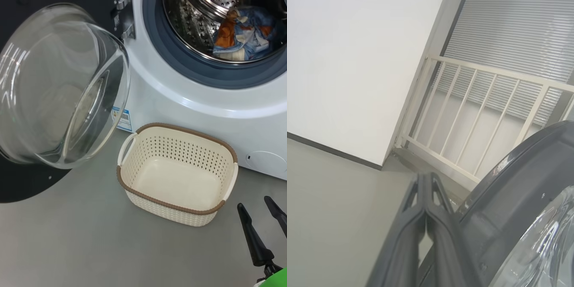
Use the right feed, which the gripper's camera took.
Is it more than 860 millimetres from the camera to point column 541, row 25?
yes
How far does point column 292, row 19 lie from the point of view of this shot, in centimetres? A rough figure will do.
117 centimetres
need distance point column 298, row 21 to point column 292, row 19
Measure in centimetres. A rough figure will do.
4 centimetres
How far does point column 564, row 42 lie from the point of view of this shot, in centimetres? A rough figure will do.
118 centimetres
